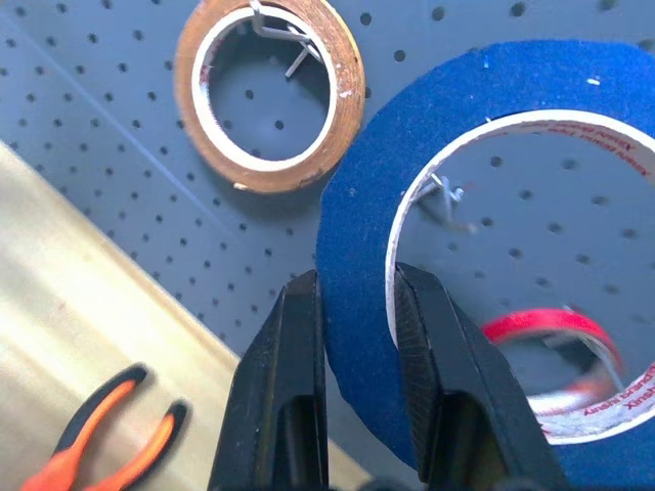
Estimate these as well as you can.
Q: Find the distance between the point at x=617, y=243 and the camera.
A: 19.2 cm
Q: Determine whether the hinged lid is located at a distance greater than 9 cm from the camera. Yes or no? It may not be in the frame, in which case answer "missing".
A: missing
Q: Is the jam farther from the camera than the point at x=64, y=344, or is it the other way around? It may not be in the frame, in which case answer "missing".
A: missing
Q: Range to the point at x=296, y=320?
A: 7.5 cm
